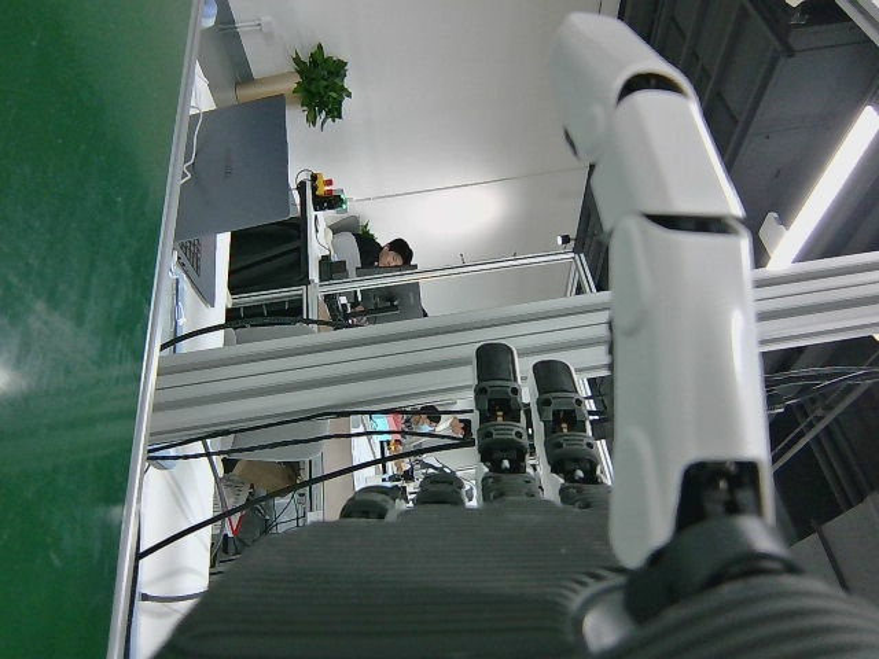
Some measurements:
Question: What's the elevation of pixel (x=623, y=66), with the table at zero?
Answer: ~0.177 m

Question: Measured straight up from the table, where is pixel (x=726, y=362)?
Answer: ~0.177 m

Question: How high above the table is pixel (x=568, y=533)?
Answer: ~0.156 m

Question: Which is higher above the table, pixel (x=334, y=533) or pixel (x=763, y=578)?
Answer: Pixel (x=763, y=578)

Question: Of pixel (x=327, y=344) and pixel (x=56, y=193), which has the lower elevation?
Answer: Pixel (x=56, y=193)

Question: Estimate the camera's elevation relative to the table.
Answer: ~0.133 m

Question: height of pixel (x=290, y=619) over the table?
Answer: ~0.112 m

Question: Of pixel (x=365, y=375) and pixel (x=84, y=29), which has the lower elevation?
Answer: Pixel (x=84, y=29)

